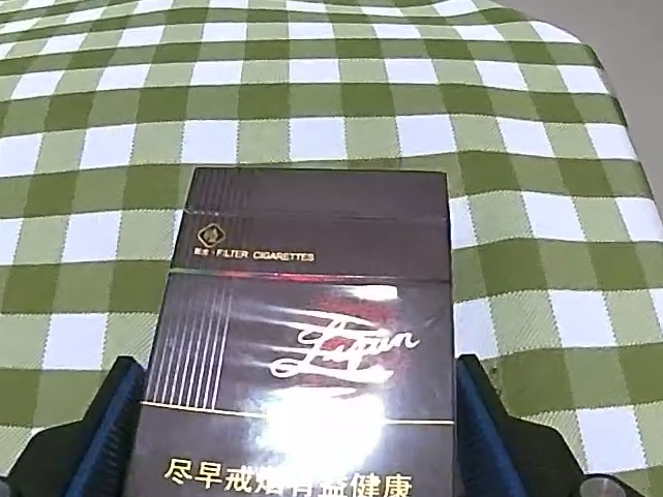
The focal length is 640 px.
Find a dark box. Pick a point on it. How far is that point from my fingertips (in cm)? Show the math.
Where the fingertips would meet: pixel (304, 386), depth ≈ 12.9 cm
Dark box: pixel (289, 471), depth ≈ 9.6 cm
Forward = object depth − fingertip depth = 9.6 − 12.9 = -3.3 cm
Right of the fingertips ≈ -0.3 cm
Down from the fingertips ≈ 0.5 cm
Distance = √(forward² + right² + down²) = √((-3.3)² + (-0.3)² + 0.5²) = 3.4 cm
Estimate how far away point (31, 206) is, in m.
0.154
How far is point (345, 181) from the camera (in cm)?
13.5
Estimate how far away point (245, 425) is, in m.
0.102
